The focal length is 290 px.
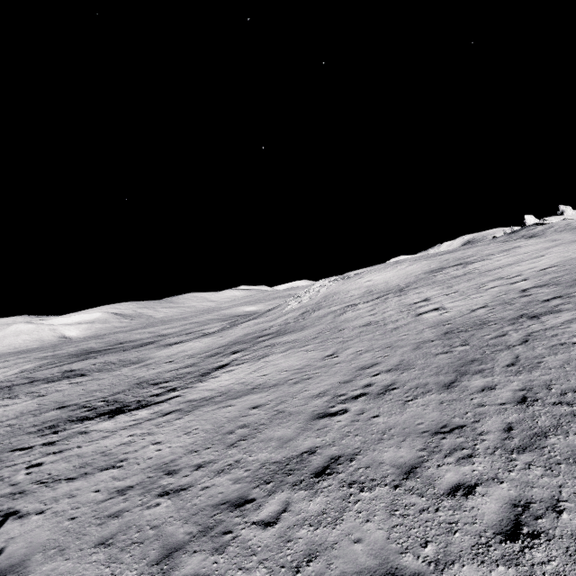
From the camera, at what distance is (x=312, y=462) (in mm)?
8195

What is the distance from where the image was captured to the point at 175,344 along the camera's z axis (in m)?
41.3

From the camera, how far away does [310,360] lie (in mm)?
17109

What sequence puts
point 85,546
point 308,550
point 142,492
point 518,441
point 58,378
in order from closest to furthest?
1. point 308,550
2. point 518,441
3. point 85,546
4. point 142,492
5. point 58,378

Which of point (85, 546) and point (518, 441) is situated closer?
point (518, 441)

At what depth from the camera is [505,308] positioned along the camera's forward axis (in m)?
14.8

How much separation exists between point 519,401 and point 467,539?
15.0 ft

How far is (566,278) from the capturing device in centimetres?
1597

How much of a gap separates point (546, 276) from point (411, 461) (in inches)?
667

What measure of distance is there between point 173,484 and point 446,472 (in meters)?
7.98

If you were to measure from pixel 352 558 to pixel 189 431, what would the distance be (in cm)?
921

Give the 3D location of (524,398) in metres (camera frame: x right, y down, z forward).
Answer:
(6.58, 3.07, 8.02)

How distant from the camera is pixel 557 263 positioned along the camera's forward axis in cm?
1950

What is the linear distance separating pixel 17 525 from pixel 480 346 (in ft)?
56.8

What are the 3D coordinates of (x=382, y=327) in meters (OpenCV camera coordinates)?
(6.15, 2.53, 18.64)

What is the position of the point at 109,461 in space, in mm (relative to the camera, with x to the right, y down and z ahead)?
(-7342, 7120, 11836)

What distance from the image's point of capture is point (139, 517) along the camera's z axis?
8.02 metres

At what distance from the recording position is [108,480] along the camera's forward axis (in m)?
10.4

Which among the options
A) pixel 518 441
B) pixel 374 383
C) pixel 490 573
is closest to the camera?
pixel 490 573

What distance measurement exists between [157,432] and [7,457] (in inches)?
333

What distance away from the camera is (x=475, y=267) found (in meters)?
26.9

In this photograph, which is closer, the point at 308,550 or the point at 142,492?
the point at 308,550
